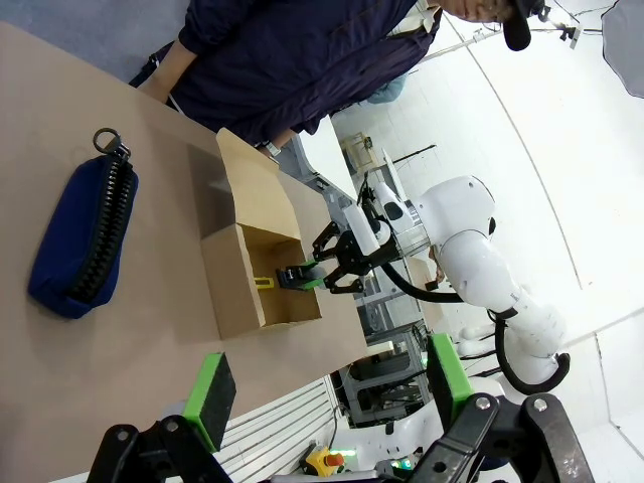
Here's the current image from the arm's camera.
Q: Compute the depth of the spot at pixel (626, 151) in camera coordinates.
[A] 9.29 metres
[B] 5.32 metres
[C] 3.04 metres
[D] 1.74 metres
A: [C] 3.04 metres
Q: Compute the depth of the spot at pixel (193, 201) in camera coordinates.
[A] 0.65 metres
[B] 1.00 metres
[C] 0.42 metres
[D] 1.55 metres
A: [A] 0.65 metres
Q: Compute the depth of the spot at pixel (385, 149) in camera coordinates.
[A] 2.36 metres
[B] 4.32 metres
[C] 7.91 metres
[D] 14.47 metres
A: [B] 4.32 metres
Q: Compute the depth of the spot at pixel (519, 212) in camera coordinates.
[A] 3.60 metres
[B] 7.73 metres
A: [A] 3.60 metres
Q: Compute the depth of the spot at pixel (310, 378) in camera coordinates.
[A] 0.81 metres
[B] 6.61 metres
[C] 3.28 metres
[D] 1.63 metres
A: [A] 0.81 metres
